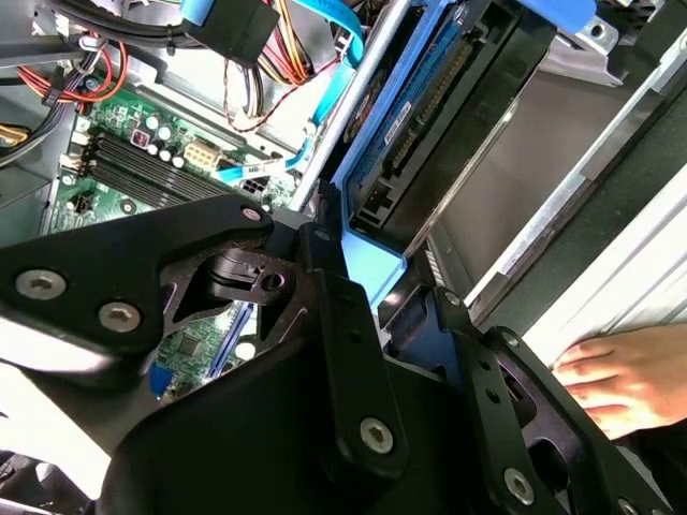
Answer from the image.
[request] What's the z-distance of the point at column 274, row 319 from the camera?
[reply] 111 millimetres
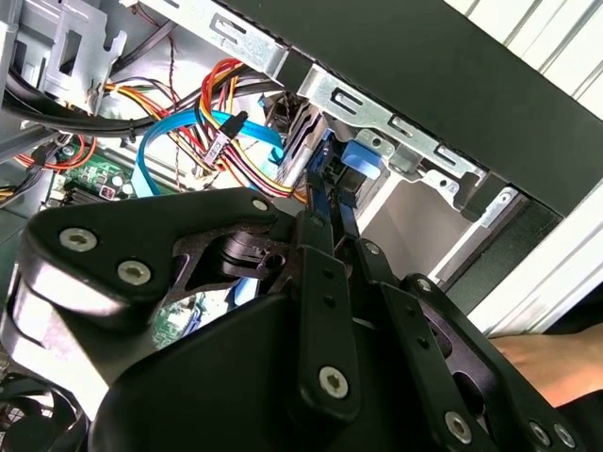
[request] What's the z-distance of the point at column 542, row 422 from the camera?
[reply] 81 millimetres
